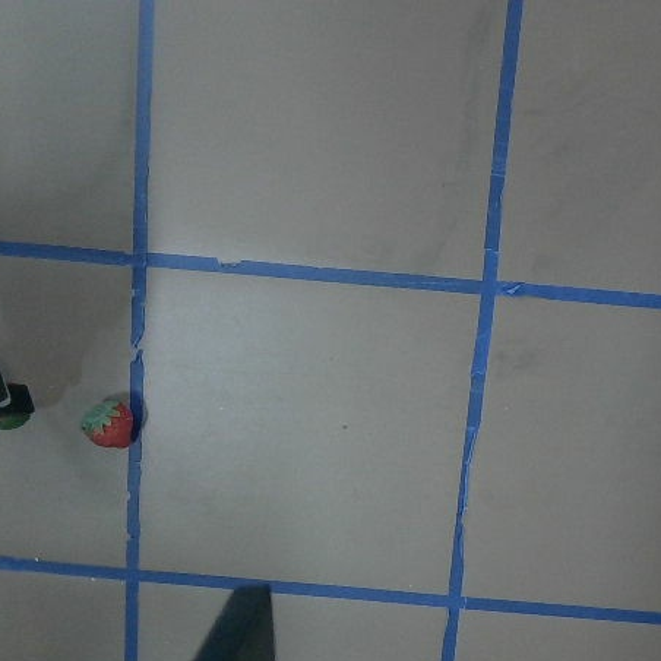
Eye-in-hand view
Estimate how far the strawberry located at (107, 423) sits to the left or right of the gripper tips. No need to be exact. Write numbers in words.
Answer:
Two hundred thirty-one millimetres left
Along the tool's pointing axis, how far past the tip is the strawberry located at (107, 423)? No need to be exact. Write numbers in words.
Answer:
Three hundred millimetres
